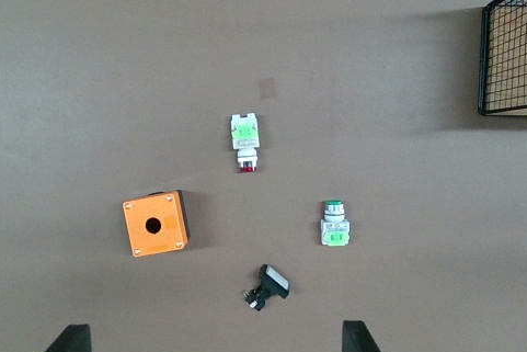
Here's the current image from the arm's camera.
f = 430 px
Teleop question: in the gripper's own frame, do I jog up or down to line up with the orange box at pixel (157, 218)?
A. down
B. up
A
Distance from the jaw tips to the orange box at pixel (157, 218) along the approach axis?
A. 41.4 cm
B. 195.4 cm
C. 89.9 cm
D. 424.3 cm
A
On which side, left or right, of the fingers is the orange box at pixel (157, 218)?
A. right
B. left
B
